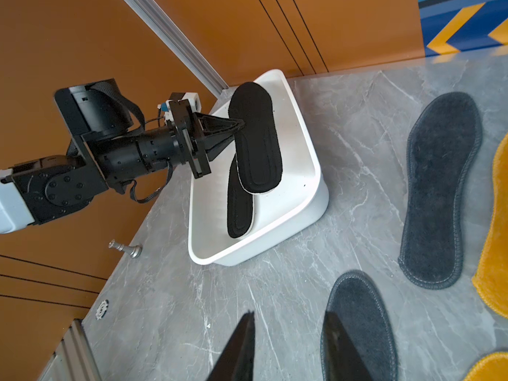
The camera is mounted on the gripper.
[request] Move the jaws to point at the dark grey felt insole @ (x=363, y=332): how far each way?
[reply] right by 3.3 in and down by 7.0 in
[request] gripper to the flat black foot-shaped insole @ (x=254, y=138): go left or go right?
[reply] left
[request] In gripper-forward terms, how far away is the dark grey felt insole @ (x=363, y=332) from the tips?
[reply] 4.7 in
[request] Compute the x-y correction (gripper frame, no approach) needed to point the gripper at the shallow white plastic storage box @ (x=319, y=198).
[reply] right by 1.6 in and down by 3.1 in
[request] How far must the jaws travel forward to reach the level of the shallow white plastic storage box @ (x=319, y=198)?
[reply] 9.3 in
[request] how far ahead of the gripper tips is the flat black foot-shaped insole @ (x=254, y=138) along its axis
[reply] 12.9 in
